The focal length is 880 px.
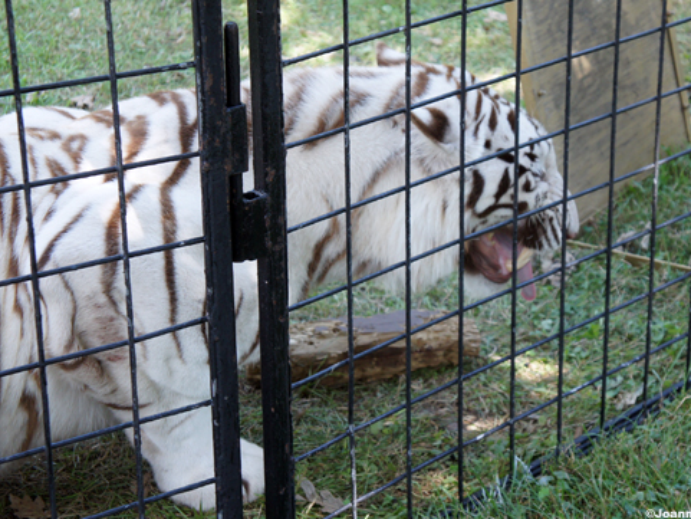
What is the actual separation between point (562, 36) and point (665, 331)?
57.1 inches

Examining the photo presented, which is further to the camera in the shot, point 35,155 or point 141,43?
point 141,43

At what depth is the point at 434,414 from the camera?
306 centimetres

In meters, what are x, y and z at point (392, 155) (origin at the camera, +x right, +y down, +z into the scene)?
(0.14, -0.30, 2.56)

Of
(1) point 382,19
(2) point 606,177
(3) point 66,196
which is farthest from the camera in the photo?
(1) point 382,19

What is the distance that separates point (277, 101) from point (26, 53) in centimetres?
326

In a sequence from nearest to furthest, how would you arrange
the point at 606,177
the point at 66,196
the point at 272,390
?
the point at 272,390 < the point at 66,196 < the point at 606,177

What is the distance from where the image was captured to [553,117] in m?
4.02

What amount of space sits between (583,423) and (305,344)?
985mm

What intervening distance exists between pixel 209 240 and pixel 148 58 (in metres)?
3.50

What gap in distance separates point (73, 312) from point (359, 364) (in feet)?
4.06

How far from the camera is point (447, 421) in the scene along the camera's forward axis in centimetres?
302

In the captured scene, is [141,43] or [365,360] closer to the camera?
[365,360]

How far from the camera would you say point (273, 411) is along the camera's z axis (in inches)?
75.8

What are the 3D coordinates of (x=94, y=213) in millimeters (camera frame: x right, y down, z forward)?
(-628, -115, 2208)

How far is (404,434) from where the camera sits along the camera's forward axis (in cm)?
291

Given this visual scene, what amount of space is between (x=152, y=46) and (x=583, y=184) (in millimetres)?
2534

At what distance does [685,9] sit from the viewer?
683cm

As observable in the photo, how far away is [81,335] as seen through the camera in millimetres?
2231

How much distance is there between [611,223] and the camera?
2.48m

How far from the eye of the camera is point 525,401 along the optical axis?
123 inches

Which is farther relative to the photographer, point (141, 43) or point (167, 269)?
point (141, 43)

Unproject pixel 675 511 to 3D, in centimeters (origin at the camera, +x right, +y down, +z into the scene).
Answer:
(88, 67, 236)
